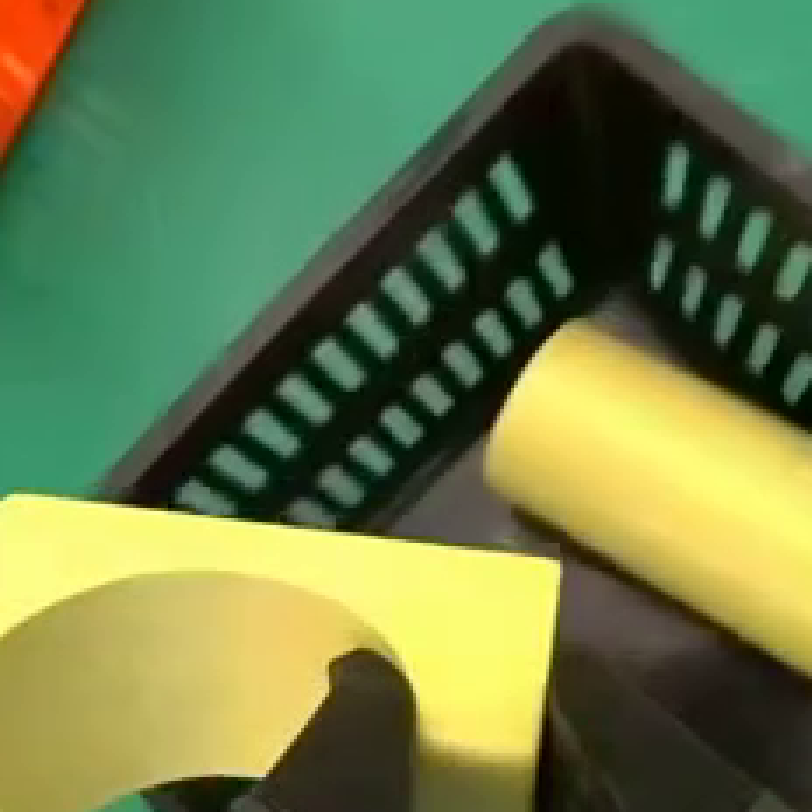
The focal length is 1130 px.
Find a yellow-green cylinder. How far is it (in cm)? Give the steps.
Position in the image: (722, 523)
Edge pixels: (661, 590), (763, 411)
Span in pixels = sqrt((763 - 661)^2 + (590 - 411)^2) = 206 px
Actual span: about 2.8 cm
Distance from the camera = focal length * actual span / span in pixels = 1130 * 2.8 / 206 = 15.4 cm
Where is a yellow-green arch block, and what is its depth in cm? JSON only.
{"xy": [215, 712], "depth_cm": 11.8}
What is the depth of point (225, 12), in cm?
22.5
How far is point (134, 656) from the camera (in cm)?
11.2
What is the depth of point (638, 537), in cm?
15.8
